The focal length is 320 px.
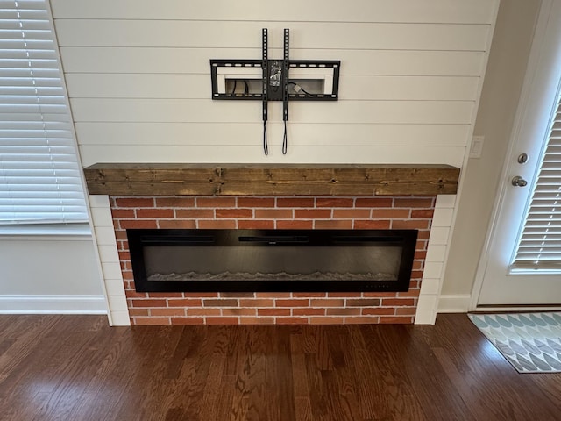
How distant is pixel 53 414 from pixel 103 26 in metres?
1.85

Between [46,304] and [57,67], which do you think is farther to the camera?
[46,304]

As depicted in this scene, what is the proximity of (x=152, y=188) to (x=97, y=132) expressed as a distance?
0.42 m

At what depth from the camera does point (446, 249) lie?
1.97 metres

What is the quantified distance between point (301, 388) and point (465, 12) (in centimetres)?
204

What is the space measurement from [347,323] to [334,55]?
161 centimetres

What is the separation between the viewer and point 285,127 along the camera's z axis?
5.65 ft

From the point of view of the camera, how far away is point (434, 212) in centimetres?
190

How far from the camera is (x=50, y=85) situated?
1837 mm

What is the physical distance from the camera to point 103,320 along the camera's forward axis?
214cm

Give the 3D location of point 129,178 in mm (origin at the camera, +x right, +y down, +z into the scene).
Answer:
(-795, -168, 1693)

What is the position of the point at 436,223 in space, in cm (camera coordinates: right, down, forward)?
(93, 8, 192)

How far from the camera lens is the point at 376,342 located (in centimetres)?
197

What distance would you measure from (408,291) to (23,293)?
256 centimetres

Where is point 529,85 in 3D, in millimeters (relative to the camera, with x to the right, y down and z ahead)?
(1407, -707, 1824)

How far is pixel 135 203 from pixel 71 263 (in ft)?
2.39

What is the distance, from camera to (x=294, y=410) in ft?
5.02

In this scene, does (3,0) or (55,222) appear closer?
(3,0)

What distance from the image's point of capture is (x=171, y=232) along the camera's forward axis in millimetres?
1901

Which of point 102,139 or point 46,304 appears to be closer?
point 102,139

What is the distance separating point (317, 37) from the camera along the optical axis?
1.59 metres
